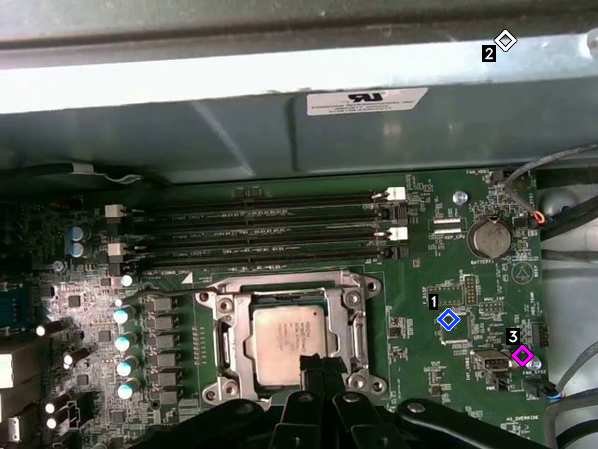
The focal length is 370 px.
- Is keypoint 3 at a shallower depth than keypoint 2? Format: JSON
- {"value": false}
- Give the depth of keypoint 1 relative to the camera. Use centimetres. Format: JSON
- {"value_cm": 20.6}
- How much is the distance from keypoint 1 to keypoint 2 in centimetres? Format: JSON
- {"value_cm": 17.6}
